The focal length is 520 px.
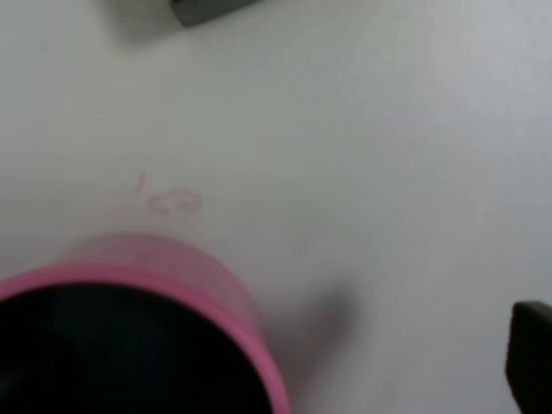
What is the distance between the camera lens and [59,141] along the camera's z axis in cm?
17.8

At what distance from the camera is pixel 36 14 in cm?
17.3

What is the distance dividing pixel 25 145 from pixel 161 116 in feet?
0.15

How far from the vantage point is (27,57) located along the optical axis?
17.5cm

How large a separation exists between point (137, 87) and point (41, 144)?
3.7cm

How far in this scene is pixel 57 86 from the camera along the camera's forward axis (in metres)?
0.18

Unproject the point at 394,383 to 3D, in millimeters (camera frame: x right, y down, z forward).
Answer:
(44, 65, 193)

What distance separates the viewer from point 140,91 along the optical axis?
177mm

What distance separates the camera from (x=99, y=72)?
175mm

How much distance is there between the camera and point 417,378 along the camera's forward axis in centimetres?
19.2

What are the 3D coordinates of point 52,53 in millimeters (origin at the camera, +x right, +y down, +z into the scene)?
(-73, -50, 175)

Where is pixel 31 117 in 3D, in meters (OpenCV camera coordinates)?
(-0.081, -0.029, 0.177)

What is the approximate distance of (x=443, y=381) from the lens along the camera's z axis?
0.19 meters

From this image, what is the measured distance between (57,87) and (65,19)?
22 mm

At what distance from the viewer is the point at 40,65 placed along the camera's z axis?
175 millimetres
